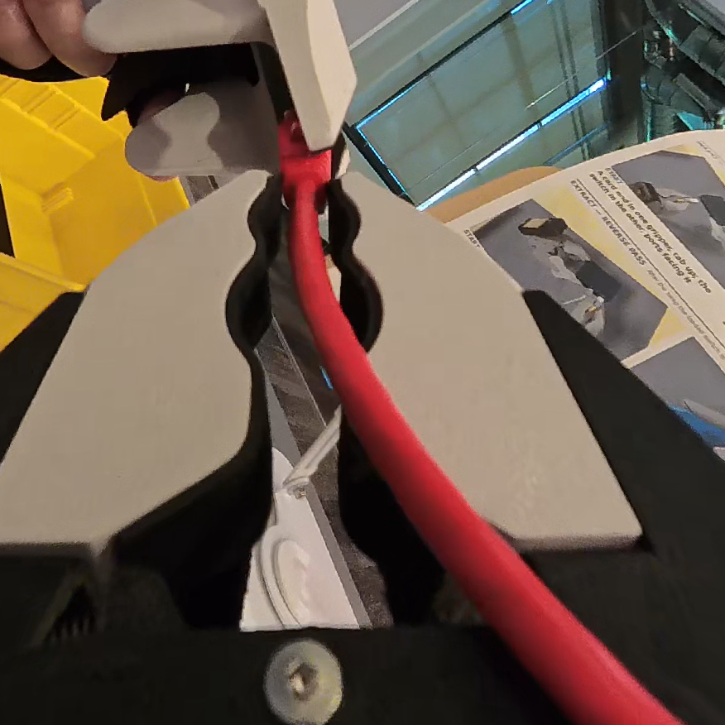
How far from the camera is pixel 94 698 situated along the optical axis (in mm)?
55

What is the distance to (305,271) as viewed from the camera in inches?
4.44

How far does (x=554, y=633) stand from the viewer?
6.0cm

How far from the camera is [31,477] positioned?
72mm

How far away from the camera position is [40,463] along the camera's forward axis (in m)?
0.073

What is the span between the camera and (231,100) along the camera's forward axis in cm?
18.6

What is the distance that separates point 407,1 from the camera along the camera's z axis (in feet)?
10.176
